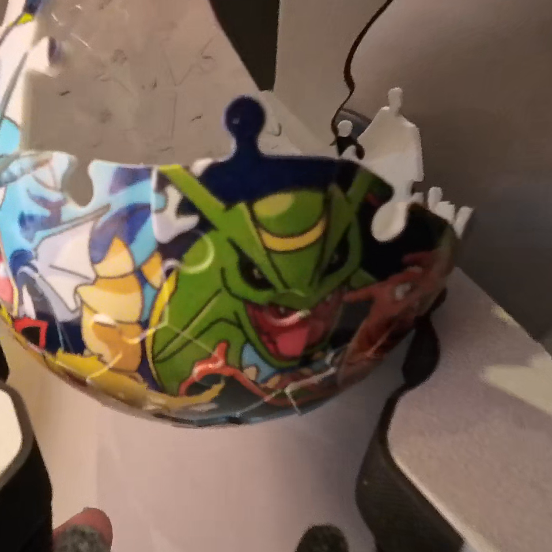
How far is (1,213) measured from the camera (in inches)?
2.83

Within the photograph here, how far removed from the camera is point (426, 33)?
0.594 feet

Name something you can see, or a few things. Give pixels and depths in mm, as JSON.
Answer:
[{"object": "half-built puzzle ball", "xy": [251, 292], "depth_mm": 68}]

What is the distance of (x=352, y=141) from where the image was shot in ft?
0.585

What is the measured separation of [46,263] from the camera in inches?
2.74

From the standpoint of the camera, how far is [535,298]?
16.3 centimetres

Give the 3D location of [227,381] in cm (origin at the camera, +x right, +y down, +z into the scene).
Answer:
(-0.9, 1.8, 7.7)

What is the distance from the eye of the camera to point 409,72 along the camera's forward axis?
182mm

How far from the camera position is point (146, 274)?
0.217ft

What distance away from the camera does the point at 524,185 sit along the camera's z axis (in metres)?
0.167

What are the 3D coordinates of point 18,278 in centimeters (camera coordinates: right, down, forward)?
(-4.5, 0.0, 7.4)
